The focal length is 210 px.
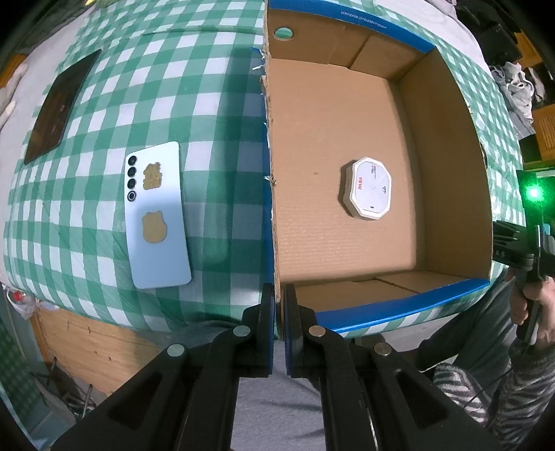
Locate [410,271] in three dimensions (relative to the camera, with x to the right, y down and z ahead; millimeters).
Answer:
(176, 48, 237)

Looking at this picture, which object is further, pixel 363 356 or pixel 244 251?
pixel 244 251

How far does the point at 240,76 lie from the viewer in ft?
0.705

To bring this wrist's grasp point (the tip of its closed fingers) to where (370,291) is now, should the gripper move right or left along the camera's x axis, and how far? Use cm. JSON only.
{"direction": "right", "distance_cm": 8.4}

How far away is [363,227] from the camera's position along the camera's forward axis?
0.230 metres

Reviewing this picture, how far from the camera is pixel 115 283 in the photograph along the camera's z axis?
0.199m

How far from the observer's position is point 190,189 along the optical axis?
0.694 feet

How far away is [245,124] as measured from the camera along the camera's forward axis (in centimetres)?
21.7

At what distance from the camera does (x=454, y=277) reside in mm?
177

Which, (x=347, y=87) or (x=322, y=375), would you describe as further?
(x=347, y=87)

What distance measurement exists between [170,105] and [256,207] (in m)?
0.172

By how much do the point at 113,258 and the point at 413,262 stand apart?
0.375 meters

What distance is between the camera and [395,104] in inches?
9.43

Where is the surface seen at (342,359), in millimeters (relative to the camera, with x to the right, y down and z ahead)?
(22, 41, 59)

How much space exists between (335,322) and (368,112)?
0.858ft

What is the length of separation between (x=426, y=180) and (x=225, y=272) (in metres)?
0.283

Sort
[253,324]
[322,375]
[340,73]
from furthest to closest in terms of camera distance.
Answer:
[340,73] → [253,324] → [322,375]

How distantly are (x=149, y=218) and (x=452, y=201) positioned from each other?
351 mm

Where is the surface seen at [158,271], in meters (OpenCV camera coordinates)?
(-0.127, 0.039, 0.202)

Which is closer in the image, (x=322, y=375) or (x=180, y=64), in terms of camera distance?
(x=322, y=375)

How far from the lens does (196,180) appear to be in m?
0.212

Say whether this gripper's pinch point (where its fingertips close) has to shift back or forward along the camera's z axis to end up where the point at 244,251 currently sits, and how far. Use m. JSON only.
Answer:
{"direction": "forward", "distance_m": 0.087}

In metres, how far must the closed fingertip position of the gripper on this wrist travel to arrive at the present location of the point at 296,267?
0.093

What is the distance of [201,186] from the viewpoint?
213 mm

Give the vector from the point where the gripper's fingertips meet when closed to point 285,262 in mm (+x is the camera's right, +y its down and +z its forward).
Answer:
(10, -6, 89)

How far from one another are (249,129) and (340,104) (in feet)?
0.399

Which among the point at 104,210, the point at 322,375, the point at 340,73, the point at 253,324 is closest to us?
the point at 322,375
